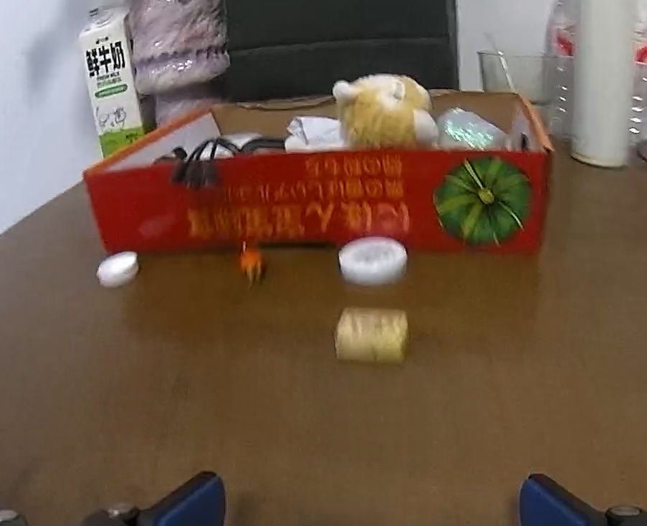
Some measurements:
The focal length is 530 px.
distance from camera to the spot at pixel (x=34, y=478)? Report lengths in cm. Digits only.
19.8
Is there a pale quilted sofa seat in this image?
Nope
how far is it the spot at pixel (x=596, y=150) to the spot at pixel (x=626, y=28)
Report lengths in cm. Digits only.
13.2
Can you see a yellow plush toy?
Yep
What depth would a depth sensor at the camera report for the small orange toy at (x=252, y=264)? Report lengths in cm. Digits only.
32.7
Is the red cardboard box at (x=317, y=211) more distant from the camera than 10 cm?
Yep
